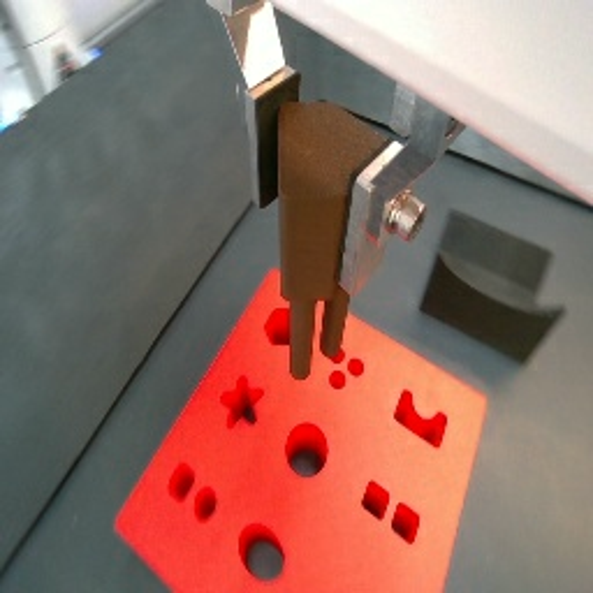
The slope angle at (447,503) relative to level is 0°.
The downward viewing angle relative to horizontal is 53°.
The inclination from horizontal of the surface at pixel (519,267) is 54°.
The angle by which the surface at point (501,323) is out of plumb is 0°.
